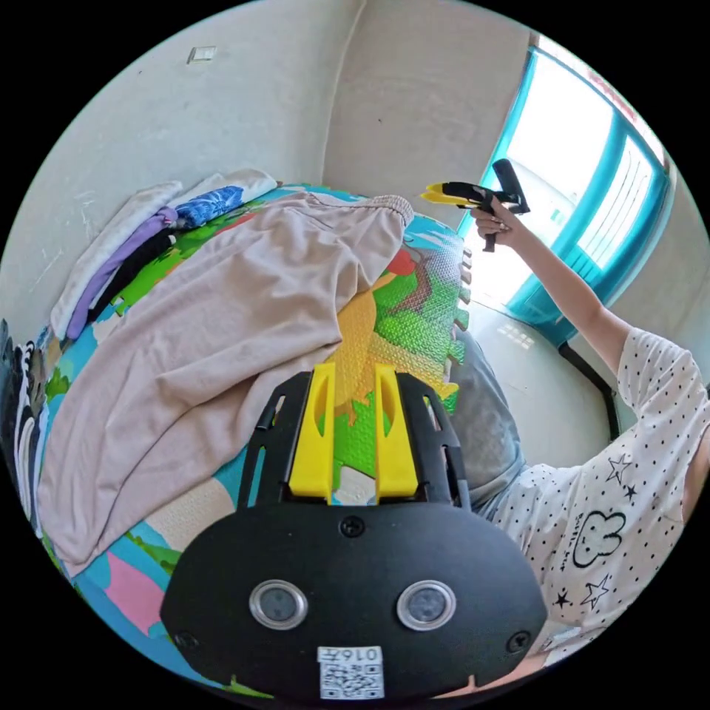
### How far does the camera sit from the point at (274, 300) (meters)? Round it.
0.29 meters

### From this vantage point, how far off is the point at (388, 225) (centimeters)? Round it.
42 centimeters

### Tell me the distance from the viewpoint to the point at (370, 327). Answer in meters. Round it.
0.31 meters

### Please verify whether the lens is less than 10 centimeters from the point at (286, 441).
yes

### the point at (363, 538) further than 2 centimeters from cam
yes

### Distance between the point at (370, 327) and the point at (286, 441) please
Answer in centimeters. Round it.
25 centimeters

